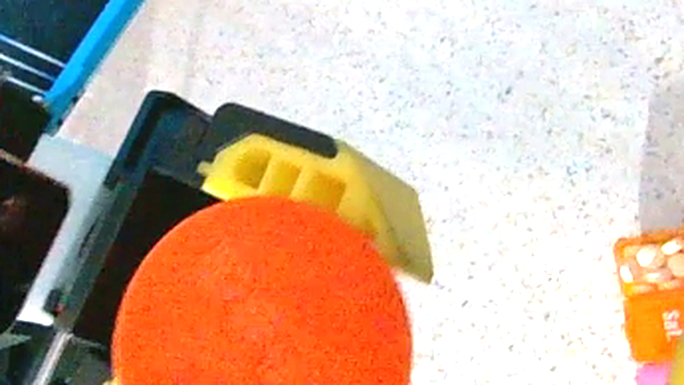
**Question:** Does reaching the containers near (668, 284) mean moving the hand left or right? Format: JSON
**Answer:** {"result": "right"}

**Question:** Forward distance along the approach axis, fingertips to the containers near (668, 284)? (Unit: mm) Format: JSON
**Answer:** {"result_mm": 204}

